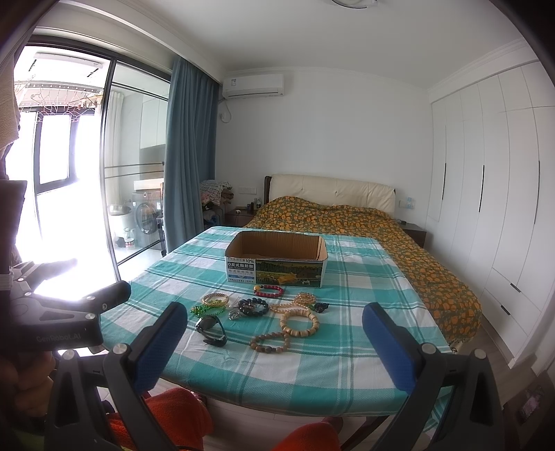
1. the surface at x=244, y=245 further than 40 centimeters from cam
Yes.
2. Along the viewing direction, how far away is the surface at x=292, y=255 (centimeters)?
Somewhere near 76 centimeters.
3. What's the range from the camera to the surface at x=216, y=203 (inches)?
Roughly 105 inches from the viewpoint.
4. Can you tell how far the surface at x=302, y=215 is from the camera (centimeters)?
Somewhere near 241 centimeters.
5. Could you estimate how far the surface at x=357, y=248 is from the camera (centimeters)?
It's about 90 centimeters away.
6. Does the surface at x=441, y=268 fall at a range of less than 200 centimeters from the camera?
Yes.
